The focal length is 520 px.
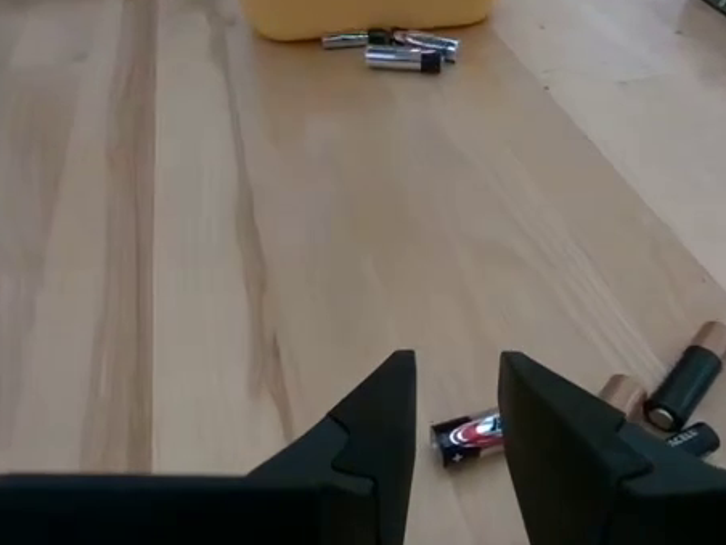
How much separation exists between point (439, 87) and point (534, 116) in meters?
0.062

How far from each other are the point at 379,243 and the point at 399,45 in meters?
0.175

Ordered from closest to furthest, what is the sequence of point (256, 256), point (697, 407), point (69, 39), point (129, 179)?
point (697, 407), point (256, 256), point (129, 179), point (69, 39)

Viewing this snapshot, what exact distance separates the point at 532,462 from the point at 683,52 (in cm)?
37.0

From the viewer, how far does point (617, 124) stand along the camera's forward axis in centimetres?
28.9

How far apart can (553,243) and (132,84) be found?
27.4cm

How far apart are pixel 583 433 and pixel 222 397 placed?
150 millimetres

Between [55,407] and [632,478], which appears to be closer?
[632,478]

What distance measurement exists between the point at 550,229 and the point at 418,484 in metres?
0.133

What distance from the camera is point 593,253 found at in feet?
0.741

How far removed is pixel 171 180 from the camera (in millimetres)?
274

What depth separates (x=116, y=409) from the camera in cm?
19.2

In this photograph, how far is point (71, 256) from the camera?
9.57 inches

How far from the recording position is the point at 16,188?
0.905 ft

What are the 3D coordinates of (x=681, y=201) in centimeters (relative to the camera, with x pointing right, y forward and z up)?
(15.8, 24.4, 3.5)

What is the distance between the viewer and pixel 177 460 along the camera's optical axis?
17.8 centimetres

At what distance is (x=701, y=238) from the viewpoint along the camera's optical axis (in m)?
0.228

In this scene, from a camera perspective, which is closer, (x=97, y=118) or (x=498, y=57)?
(x=97, y=118)

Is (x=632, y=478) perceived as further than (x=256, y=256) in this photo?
No

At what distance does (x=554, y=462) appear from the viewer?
0.073m

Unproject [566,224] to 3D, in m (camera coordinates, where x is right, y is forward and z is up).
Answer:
(0.096, 0.239, 0.023)

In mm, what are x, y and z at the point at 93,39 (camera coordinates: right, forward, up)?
(-186, 382, 162)

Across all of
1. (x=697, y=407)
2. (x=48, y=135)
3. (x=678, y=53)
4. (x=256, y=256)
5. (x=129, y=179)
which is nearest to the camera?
(x=697, y=407)
